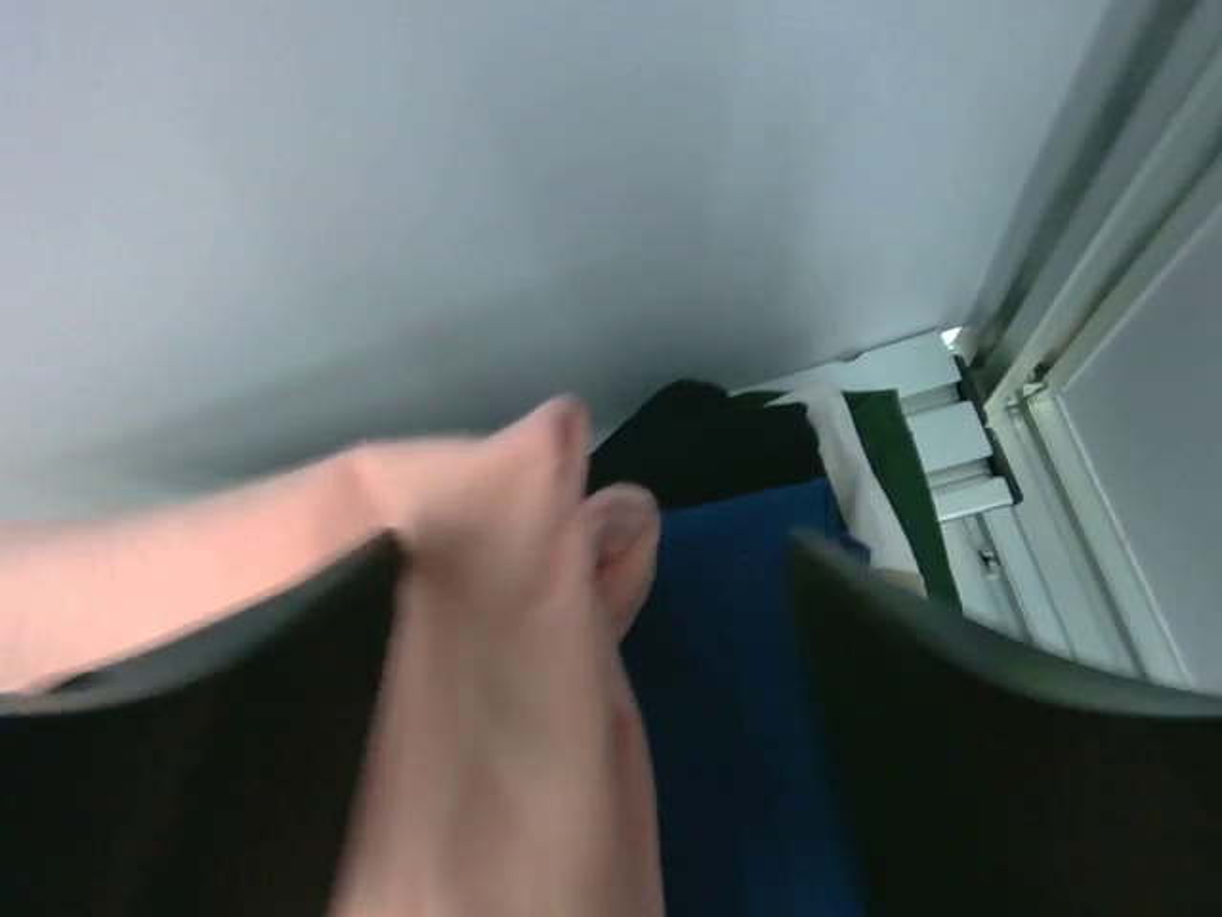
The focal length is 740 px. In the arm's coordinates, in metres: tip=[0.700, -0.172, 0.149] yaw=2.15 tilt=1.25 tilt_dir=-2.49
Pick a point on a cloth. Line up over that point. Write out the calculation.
Cloth: pixel (753, 839)
Where the gripper would land: (597, 556)
Offset right in the picture: about 0.026 m
Offset up in the picture: about -0.052 m
Picture right, in the arm's axes = (cos(yaw), sin(yaw)) = (cos(2.15), sin(2.15)) = (-0.547, 0.837)
Picture up, in the arm's axes = (-sin(yaw), cos(yaw)) = (-0.837, -0.547)
Move = offset right * picture right + offset up * picture up = 0.026 * (-0.547, 0.837) + (-0.052) * (-0.837, -0.547) = (0.029, 0.050) m
New position = tip + move = (0.700, -0.172) + (0.029, 0.050) = (0.729, -0.122) m
Length of the move = sqrt(0.029^2 + 0.050^2) = 0.058 m
Lined up before moving (within 0.02 m)? 0.058 >= 0.02, so no
